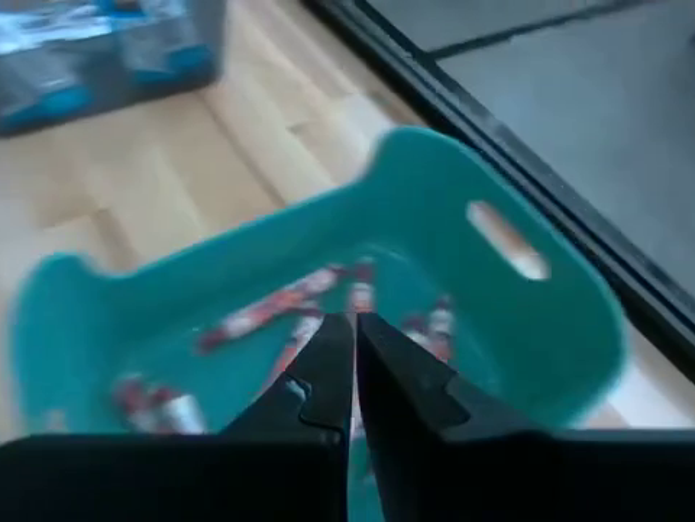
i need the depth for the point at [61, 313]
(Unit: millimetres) Its depth is about 166 mm.
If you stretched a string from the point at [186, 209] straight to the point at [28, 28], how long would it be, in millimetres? roughly 170 mm
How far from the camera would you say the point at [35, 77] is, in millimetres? Roughly 279 mm from the viewpoint.
